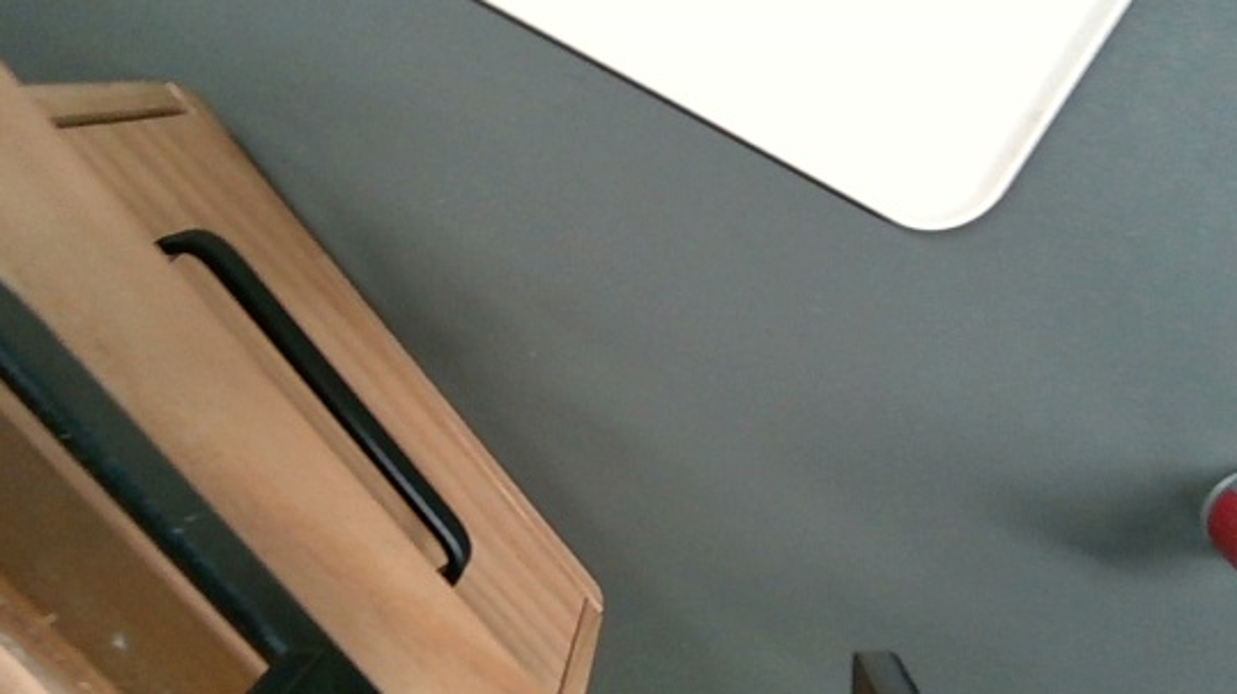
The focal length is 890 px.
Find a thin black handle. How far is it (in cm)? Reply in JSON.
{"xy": [203, 244], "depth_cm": 32.2}
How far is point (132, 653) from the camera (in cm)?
18.7
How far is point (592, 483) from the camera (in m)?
0.481
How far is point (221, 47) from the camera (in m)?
0.419
